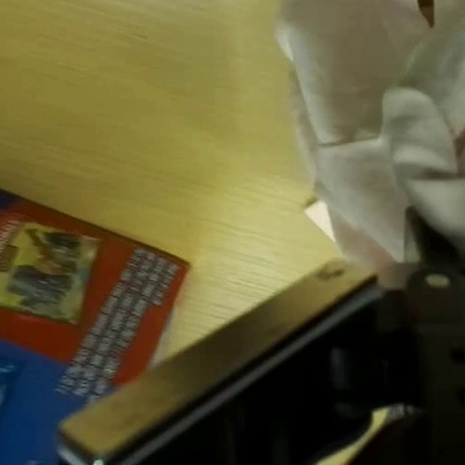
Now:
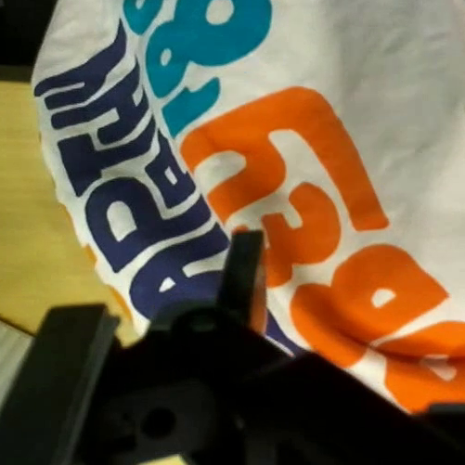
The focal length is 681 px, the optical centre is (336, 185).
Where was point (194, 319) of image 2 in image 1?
on the gripper
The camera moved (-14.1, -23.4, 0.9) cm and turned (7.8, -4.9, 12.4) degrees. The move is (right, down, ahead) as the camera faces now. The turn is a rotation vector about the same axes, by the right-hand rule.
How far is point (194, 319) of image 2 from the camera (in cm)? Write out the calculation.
Match in image 1: it moves with the camera, so can't triangulate
Estimated depth ≈ 11.3 cm
